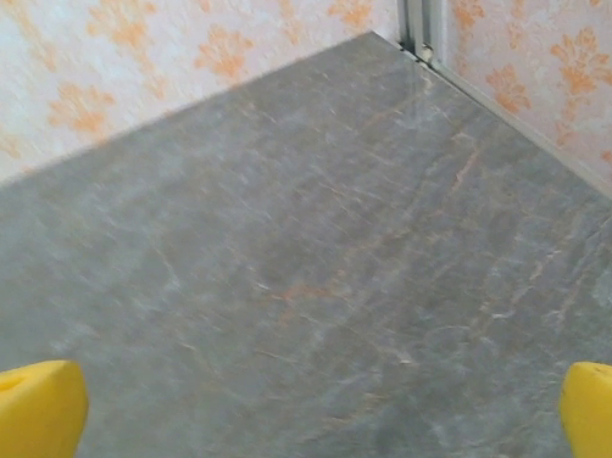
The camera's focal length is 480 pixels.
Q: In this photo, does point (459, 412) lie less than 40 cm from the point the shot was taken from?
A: yes
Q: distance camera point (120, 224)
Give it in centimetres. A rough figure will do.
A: About 38 cm from the camera.
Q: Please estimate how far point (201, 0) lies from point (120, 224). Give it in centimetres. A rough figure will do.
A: About 21 cm apart.
